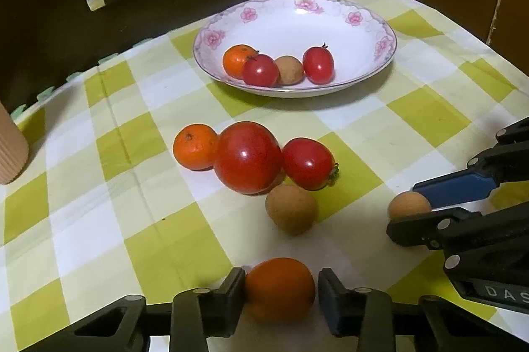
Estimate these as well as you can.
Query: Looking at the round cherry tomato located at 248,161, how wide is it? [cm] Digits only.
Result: 3.9
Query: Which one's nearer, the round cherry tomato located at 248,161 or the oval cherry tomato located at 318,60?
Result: round cherry tomato
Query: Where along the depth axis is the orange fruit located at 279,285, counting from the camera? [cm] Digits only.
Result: 13.4
